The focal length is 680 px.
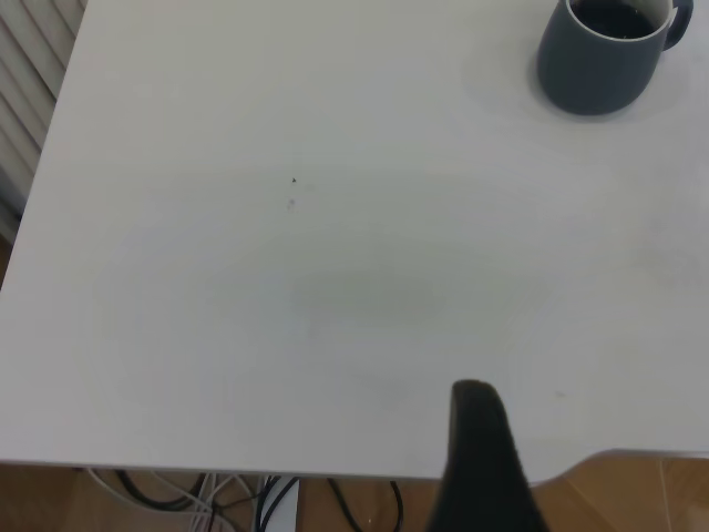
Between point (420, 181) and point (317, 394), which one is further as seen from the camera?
point (420, 181)

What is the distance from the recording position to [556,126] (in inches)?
22.37

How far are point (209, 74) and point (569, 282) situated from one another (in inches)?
14.02

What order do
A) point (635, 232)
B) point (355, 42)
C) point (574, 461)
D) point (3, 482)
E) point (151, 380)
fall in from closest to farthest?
point (574, 461)
point (151, 380)
point (635, 232)
point (355, 42)
point (3, 482)

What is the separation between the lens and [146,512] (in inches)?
56.74

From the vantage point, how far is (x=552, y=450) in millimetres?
456

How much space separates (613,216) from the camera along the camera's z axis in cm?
53.0

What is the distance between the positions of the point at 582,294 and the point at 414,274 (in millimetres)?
124

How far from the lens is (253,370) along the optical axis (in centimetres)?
48.7

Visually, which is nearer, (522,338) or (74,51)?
(522,338)

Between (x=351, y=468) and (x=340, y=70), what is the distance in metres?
0.344

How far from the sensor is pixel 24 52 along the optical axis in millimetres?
768

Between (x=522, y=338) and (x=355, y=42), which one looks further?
(x=355, y=42)

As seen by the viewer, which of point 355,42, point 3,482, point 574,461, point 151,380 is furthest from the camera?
point 3,482

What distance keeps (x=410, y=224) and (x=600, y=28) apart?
0.723ft

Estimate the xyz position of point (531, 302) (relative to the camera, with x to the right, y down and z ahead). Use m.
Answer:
(0.125, 0.021, 0.502)

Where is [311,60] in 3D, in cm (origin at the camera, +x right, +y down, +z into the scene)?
(-4.5, -19.1, 60.8)

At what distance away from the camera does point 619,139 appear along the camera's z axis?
56.1 cm

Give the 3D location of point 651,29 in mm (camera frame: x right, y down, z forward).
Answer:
(224, -190, 530)

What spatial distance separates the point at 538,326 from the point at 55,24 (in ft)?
2.103

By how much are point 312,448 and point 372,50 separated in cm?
35.5

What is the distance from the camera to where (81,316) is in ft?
1.674

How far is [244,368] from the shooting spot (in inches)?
19.20
